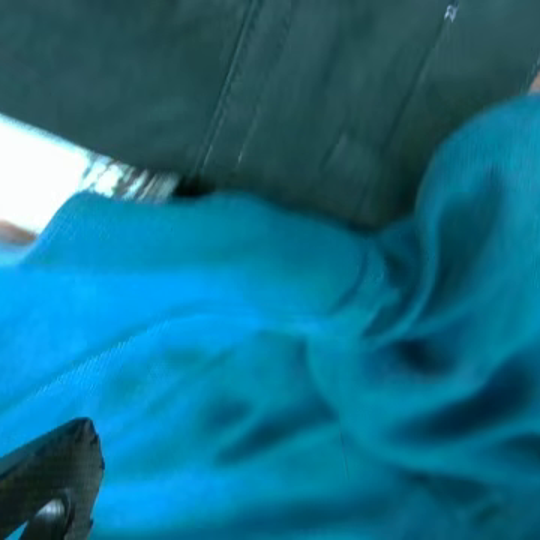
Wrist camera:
To center on the dark garment at 294,99, the arm must translate left.
The gripper, to aim squarely at the dark garment at 294,99, must move in the image up.
The estimated depth of the dark garment at 294,99 from the camera is 4.8 inches.
